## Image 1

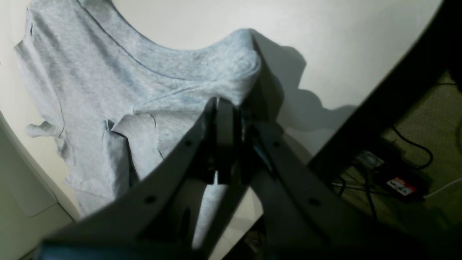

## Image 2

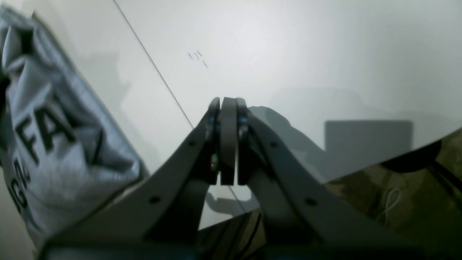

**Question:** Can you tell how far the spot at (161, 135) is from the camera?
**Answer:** 161 mm.

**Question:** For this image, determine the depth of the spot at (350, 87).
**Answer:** 116 mm.

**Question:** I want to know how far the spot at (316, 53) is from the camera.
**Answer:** 118 mm.

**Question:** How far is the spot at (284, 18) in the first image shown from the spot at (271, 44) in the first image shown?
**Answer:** 14 mm.

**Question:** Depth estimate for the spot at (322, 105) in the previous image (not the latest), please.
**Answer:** 115 mm.

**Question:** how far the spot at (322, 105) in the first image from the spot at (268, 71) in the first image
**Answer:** 38 mm.

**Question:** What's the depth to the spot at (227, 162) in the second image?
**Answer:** 86 mm.

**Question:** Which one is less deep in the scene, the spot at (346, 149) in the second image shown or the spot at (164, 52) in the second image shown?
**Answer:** The spot at (346, 149) in the second image shown.

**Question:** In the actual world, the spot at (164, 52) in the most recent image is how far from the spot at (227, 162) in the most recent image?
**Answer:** 103 mm.

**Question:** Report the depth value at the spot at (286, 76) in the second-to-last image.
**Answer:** 117 mm.

